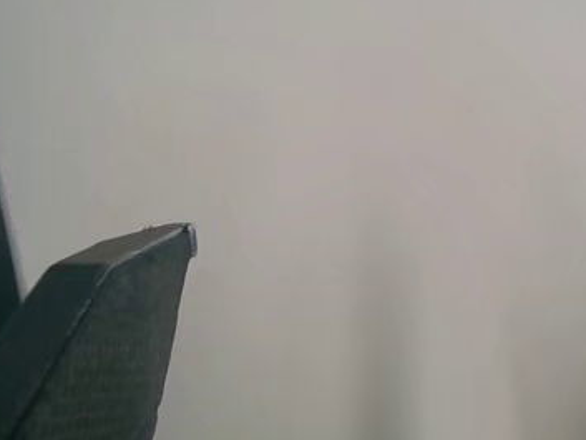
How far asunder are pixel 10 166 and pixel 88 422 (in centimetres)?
18.3

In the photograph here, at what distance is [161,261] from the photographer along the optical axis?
91mm

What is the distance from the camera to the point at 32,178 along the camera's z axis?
229 mm

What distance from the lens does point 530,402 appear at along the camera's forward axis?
185 millimetres

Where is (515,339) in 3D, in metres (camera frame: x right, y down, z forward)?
(0.069, 0.037, 0.198)

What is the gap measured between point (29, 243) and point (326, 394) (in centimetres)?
10.1

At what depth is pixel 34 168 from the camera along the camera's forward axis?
232mm

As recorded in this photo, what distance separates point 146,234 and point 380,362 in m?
0.117

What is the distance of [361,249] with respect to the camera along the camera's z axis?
0.219m

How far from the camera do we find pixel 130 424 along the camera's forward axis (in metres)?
0.080

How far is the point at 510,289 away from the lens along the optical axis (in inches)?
8.23

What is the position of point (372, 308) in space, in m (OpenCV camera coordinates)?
(0.025, 0.027, 0.204)

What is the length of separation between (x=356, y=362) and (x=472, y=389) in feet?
0.114

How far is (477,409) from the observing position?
184 mm

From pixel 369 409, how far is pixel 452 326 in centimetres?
3.9

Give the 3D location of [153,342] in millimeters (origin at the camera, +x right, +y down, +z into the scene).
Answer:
(-18, 16, 87)

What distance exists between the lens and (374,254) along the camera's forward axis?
0.713 ft
